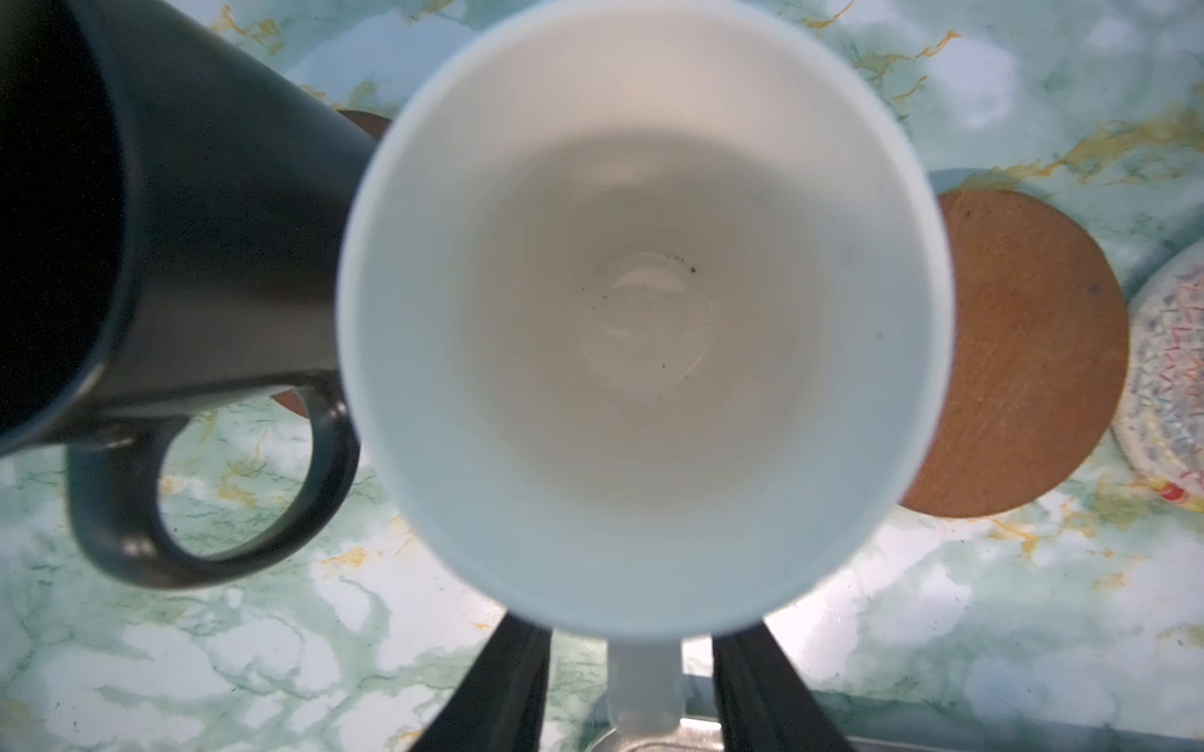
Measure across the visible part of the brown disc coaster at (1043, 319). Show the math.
Physical span ≈ 10.4 cm
Opposite edges: (1005, 509), (1042, 202)
Span in pixels = √((1042 − 1005)² + (509 − 202)²) = 309 px
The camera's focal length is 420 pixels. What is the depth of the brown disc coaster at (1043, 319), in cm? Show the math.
Distance from the camera = focal length × physical span ÷ span in pixels = 420 × 10.4 ÷ 309 = 14.1 cm
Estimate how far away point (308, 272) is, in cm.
8.5
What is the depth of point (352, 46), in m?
0.16
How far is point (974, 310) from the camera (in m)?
0.15
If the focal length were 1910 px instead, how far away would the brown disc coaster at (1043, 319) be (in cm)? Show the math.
Distance from the camera = focal length × physical span ÷ span in pixels = 1910 × 10.4 ÷ 309 = 64.3 cm
